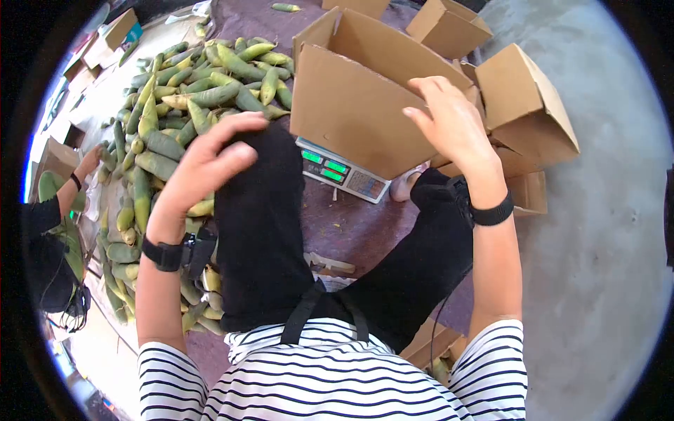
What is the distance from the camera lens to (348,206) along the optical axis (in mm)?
717

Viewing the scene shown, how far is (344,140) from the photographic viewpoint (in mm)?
539

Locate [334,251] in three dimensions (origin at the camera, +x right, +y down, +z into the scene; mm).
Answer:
(-59, 109, 708)

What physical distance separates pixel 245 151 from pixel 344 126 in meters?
0.344

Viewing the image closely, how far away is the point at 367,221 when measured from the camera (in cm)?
72.8

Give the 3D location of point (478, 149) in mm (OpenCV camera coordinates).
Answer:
(132, -74, 192)

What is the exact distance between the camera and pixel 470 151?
0.638 feet

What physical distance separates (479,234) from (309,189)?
55.7 centimetres

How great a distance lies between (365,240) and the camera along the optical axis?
0.730 meters

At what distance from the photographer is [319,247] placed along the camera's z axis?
0.695 meters

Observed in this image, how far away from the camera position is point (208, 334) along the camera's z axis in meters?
0.586

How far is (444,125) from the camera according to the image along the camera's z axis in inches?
8.06

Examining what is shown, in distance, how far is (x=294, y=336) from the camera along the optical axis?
0.920 ft

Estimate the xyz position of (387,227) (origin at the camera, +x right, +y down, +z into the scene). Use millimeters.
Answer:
(123, 31, 747)
